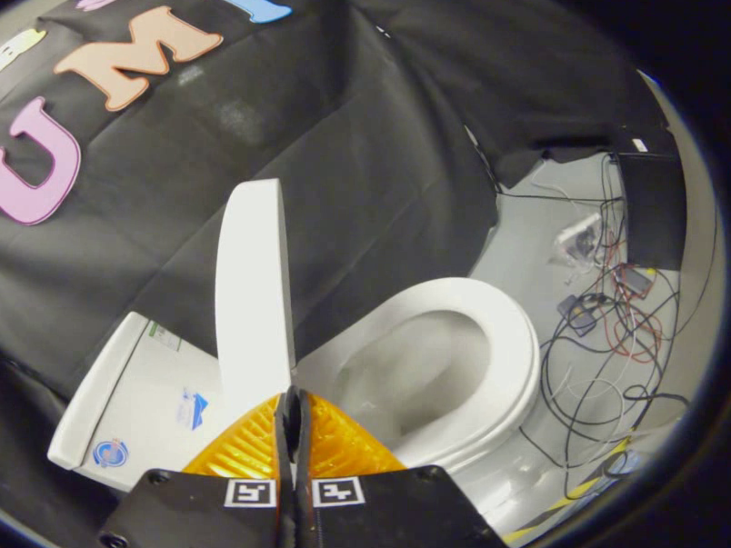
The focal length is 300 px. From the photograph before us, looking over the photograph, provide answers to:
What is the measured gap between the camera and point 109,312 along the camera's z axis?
0.47m

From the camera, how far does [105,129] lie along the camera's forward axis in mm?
370

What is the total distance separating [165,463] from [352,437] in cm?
33.0

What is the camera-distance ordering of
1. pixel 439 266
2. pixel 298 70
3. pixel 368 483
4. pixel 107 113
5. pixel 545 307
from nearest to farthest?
pixel 368 483 < pixel 107 113 < pixel 298 70 < pixel 545 307 < pixel 439 266

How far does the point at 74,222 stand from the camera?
39.1 cm

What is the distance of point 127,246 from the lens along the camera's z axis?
480 millimetres

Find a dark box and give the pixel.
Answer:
[655, 207]

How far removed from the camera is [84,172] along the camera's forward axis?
1.227 feet

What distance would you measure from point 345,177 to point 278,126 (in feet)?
0.74

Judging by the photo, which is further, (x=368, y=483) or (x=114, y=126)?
(x=114, y=126)

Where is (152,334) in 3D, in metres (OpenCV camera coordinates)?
(-0.344, 0.116, 0.387)

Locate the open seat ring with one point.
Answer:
(509, 343)

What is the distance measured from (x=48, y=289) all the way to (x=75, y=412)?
1.463ft

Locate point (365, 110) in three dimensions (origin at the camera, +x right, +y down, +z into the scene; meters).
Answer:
(0.030, -0.531, 0.732)

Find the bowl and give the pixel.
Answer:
(427, 371)

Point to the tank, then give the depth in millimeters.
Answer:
(136,393), 276 millimeters

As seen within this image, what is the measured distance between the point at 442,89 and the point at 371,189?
0.58 m

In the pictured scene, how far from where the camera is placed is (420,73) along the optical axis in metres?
0.79

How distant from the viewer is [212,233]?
0.58 meters

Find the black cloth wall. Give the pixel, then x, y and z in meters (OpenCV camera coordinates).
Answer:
[273, 171], at (-0.203, -0.277, 0.630)

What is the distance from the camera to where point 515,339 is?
12.42 inches

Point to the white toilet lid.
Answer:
[253, 289]

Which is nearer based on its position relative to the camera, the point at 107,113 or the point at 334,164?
the point at 107,113
